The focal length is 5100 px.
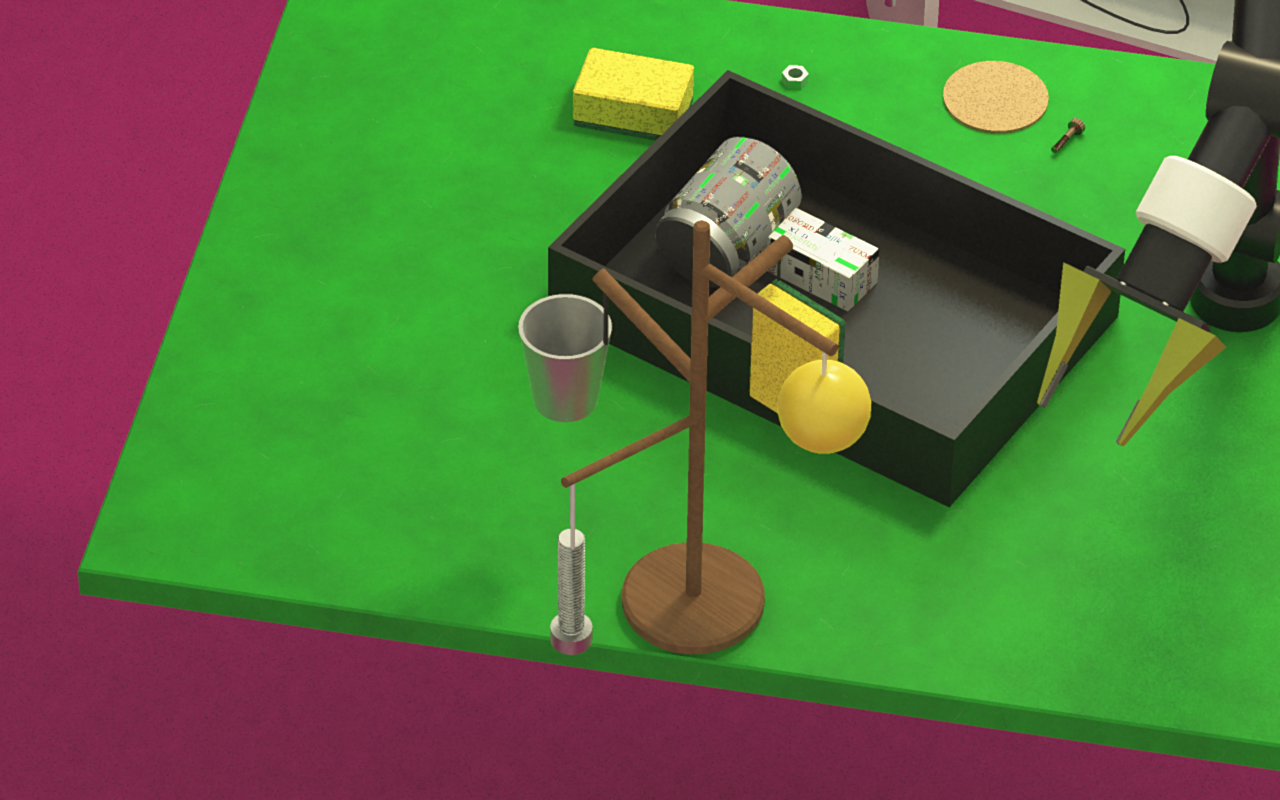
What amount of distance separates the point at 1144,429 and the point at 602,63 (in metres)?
0.58

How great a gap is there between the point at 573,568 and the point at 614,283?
21.1cm

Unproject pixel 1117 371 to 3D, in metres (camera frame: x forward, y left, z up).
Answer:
(4.072, -0.382, 0.023)

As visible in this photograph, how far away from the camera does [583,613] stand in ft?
12.34

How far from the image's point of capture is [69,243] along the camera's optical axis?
206.00 inches

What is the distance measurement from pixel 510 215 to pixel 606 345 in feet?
1.42

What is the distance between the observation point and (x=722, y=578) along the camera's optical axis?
388.9 cm

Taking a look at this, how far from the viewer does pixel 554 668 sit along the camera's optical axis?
4823mm

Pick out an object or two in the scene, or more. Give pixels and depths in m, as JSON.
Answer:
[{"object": "nut", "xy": [797, 73], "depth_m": 4.317}, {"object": "bolt", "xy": [1073, 130], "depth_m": 4.261}]

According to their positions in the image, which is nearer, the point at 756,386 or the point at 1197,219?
the point at 1197,219

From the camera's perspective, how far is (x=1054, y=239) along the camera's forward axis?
161.22 inches

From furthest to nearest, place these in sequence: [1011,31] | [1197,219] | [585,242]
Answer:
[1011,31], [585,242], [1197,219]

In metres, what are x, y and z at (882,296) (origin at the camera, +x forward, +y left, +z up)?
(4.127, -0.196, 0.084)

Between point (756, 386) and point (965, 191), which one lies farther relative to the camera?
point (965, 191)

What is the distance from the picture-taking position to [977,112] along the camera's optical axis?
168.69 inches

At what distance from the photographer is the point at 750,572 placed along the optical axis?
3.89 meters

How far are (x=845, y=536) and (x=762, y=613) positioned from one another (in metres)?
0.11

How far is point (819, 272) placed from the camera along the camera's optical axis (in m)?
4.11
